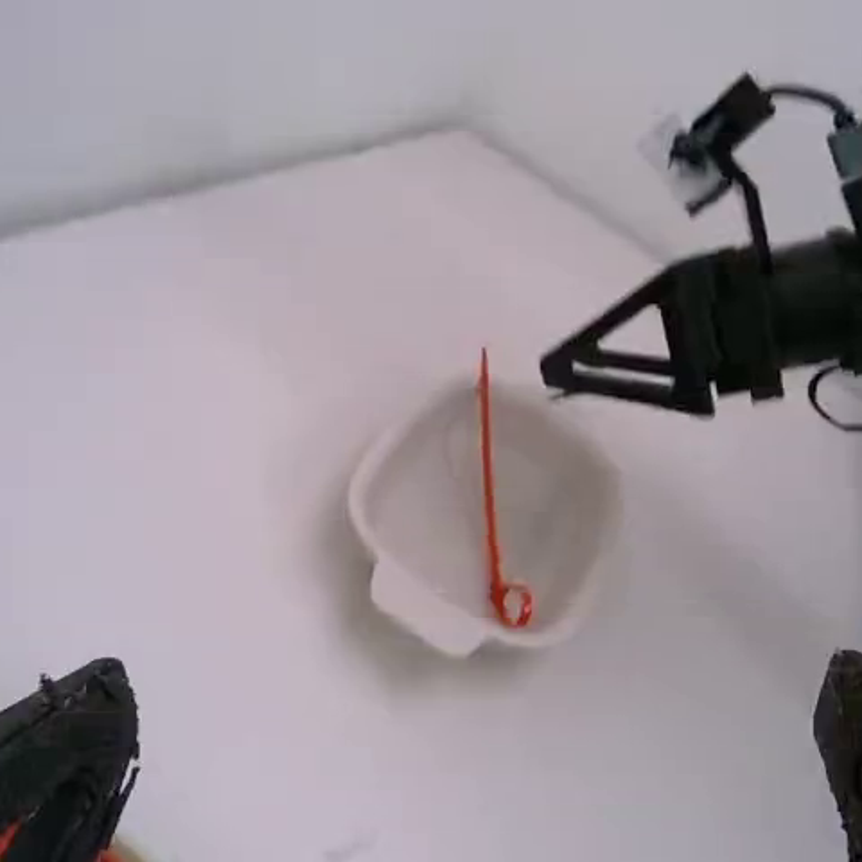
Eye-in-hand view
For the fingertips to be even with the small white bowl near <404, 519>, the arm must advance 0.277 meters.
Relative to the end effector, the small white bowl near <404, 519> falls on the left.
